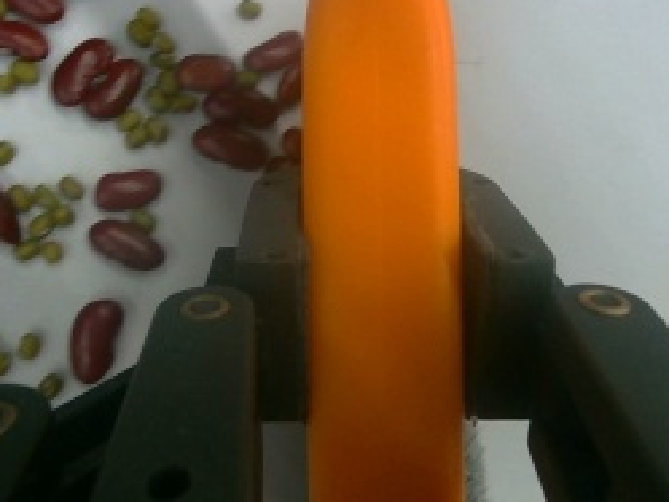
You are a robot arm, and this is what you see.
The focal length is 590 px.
Prompt: Tell me the distance from the camera to the handle near (377, 63). Reply in plain English.
Response: Its depth is about 65 millimeters.

Prompt: Give the depth of point (192, 471) relative to the camera. Reply in plain English.
Response: It's roughly 44 millimeters from the lens.

Prompt: How far is point (192, 471) located from the handle near (377, 63)? Reply in plain English.
Response: It comes to 46 millimeters.

Prompt: how much further back is point (216, 165) compared to point (412, 183)
Reply in plain English.
Response: It's 61 millimeters deeper.

Prompt: Work out how far point (552, 358) is from the camera's viewpoint. Reply in plain English.
Response: Looks like 67 millimeters.

Prompt: the depth at point (355, 369)? Reply in plain English.
Response: Looks like 68 millimeters.

